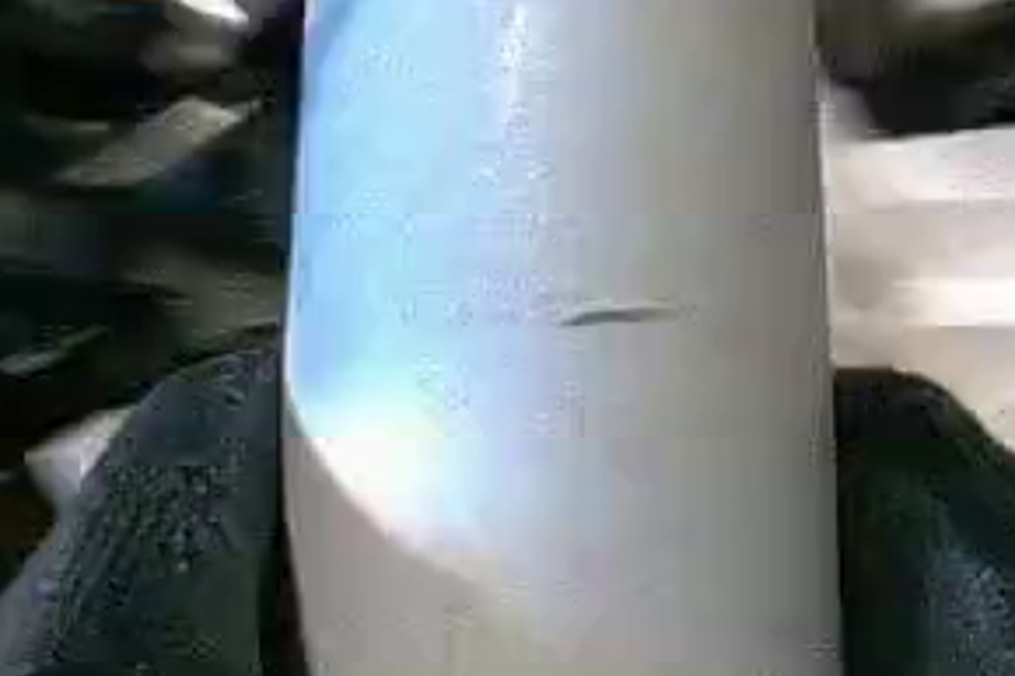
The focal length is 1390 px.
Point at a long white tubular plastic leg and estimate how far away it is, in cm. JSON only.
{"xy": [551, 187], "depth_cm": 8.7}
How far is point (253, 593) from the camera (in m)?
0.081
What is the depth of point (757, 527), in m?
0.084
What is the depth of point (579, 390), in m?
0.083
